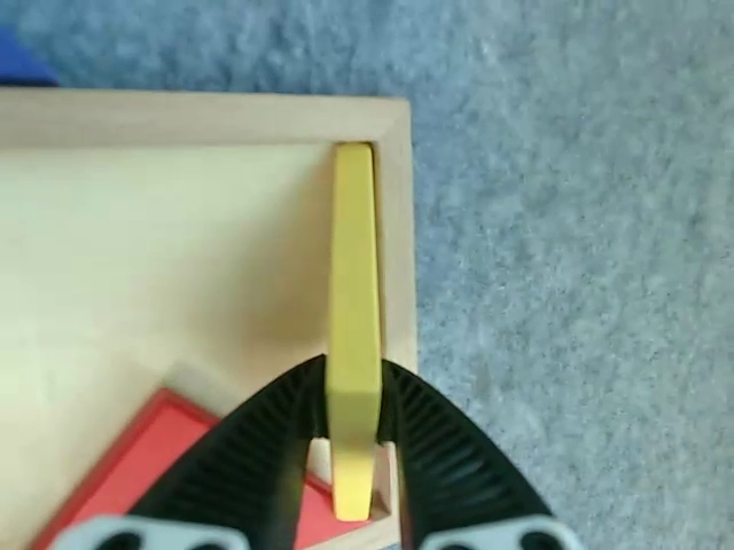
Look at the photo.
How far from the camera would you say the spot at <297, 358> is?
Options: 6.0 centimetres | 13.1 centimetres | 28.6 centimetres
13.1 centimetres
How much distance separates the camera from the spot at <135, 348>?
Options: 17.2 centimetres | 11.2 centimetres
11.2 centimetres
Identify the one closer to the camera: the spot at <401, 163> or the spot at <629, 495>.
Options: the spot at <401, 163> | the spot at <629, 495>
the spot at <401, 163>
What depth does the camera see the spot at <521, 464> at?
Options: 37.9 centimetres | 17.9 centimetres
17.9 centimetres
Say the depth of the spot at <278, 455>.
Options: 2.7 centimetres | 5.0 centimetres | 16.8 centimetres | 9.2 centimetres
9.2 centimetres
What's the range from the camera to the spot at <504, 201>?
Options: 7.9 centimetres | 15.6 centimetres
15.6 centimetres
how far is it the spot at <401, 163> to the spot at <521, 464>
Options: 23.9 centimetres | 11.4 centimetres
11.4 centimetres
